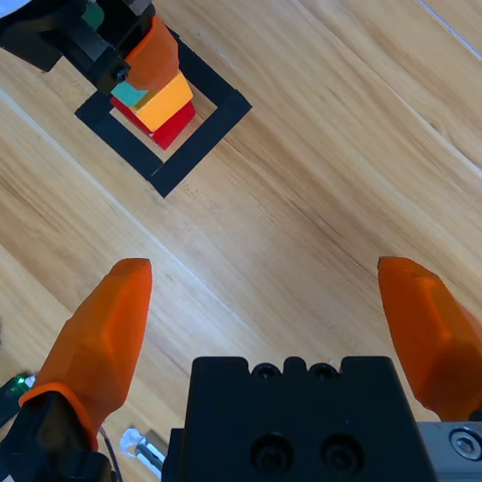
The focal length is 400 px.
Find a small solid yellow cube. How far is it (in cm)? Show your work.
Position in the image: (155, 109)
Edge pixels: (141, 121), (187, 81)
Apparent span = sqrt((187 - 141)**2 + (121 - 81)**2) = 61 px
Actual span ~ 4.0 cm
Depth = focal length * actual span / apparent span = 400 * 4.0 / 61 = 26.2 cm
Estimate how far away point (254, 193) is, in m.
0.315
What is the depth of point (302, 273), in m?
0.314
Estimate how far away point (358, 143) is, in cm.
31.4
